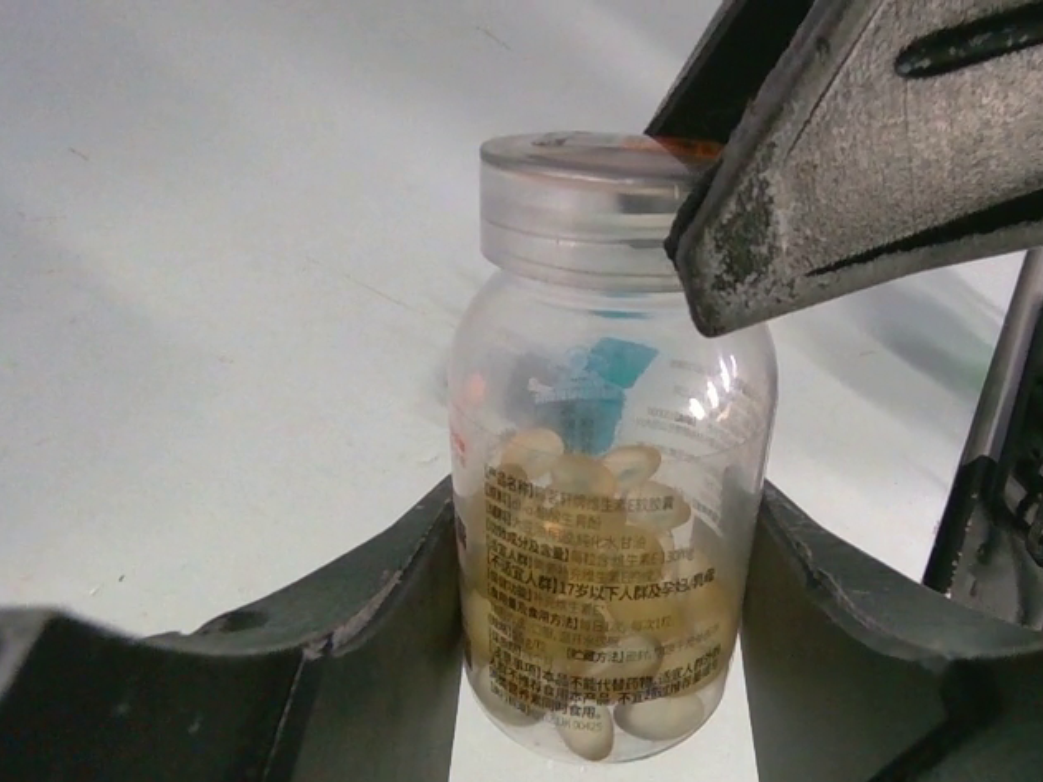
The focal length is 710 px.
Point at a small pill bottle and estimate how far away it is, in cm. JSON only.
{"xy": [612, 409], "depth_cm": 9.2}
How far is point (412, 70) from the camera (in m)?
0.418
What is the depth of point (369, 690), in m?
0.074
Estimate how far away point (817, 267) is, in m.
0.089
